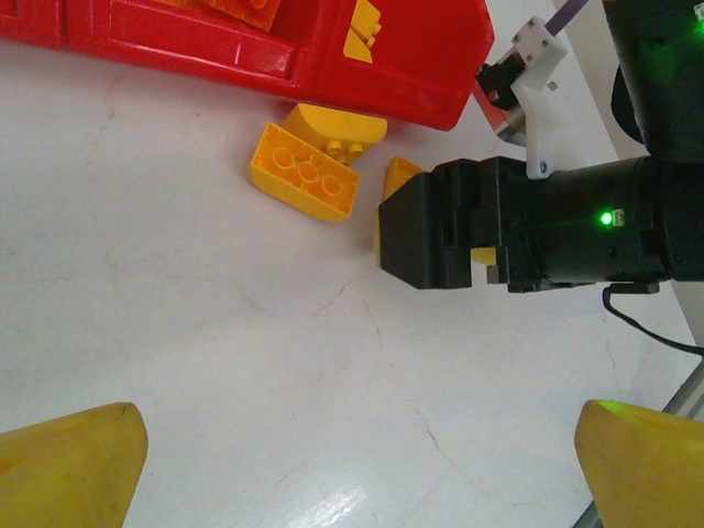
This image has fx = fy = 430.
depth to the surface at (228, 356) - 8.6 inches
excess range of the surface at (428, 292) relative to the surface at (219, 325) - 3.3 inches
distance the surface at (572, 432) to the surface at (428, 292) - 7.1 inches
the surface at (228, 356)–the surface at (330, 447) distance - 3.0 inches
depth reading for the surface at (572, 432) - 13.8 inches
